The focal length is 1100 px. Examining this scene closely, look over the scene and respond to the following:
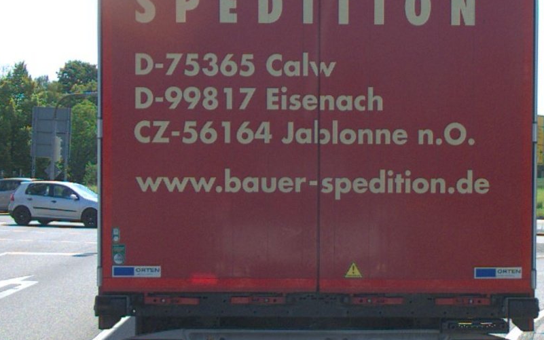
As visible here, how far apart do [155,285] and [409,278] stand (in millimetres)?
1458

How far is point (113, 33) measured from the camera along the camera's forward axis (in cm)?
627

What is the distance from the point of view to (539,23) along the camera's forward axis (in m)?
6.49

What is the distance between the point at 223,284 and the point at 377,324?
2484mm

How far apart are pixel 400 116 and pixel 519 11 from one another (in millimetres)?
894

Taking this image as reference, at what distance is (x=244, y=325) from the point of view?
8459 mm

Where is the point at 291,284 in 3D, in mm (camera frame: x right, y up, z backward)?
(114, -621, -6271)

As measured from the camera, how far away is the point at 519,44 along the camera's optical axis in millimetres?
6280

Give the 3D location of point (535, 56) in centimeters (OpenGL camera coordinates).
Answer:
(152, 62, -626)

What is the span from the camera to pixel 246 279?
629cm

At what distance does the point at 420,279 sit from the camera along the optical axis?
637cm

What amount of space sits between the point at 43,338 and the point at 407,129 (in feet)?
19.7

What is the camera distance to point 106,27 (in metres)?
6.13

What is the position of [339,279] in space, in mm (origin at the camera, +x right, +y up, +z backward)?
(385, -595, -6262)

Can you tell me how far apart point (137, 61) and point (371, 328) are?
320 centimetres

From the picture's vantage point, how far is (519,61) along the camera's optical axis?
20.6 ft

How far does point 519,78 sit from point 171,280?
7.51 feet

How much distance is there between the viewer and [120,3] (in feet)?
20.7
